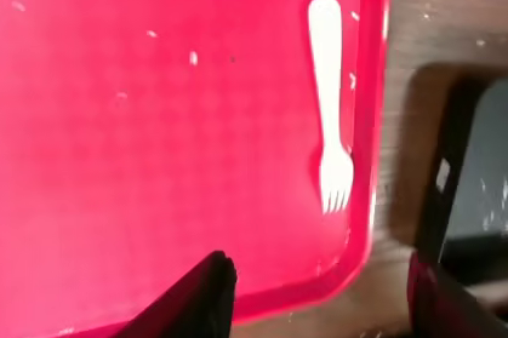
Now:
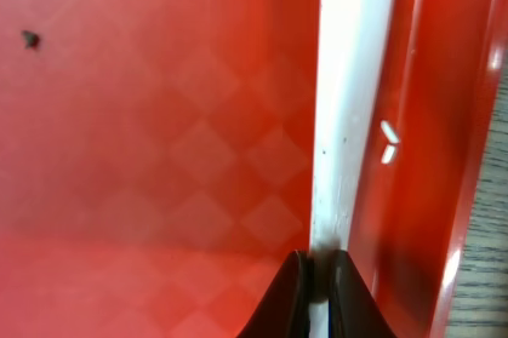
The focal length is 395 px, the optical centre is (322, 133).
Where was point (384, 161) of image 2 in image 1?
[353, 88]
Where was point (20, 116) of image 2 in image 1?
[229, 89]
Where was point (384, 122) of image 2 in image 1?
[352, 74]
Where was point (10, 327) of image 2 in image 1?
[223, 174]
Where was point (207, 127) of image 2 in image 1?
[293, 84]
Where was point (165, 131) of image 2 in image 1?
[279, 87]
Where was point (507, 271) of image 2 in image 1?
[399, 125]
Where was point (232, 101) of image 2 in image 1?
[301, 74]
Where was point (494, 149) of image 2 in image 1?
[388, 79]
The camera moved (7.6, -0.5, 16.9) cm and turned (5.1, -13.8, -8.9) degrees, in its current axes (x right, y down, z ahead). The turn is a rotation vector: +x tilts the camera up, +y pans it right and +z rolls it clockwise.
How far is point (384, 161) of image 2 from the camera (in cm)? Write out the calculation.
In image 1: (353, 88)
Lens distortion: small
Without the rotation = (353, 88) rotated by (-5.1, 13.8, 8.9) degrees = (456, 135)
Shift in x = 456 - 384 = 72 px
Pixels from centre = 456 - 322 = 134 px
Depth = (focal length × move right - pixels from centre × move ahead) / shift = (395 × 7.6 - 134 × 16.9) / 72 = (3002 - 2264.6) / 72 = 737.4 / 72 = 10.2 cm
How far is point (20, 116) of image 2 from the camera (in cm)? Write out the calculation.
In image 1: (229, 89)
Lens distortion: small
Without the rotation = (229, 89) rotated by (-5.1, 13.8, 8.9) degrees = (331, 119)
Shift in x = 331 - 20 = 311 px
Pixels from centre = 331 - 322 = 9 px
Depth = (focal length × move right - pixels from centre × move ahead) / shift = (395 × 7.6 - 9 × 16.9) / 311 = (3002 - 152.1) / 311 = 2849.9 / 311 = 9.2 cm
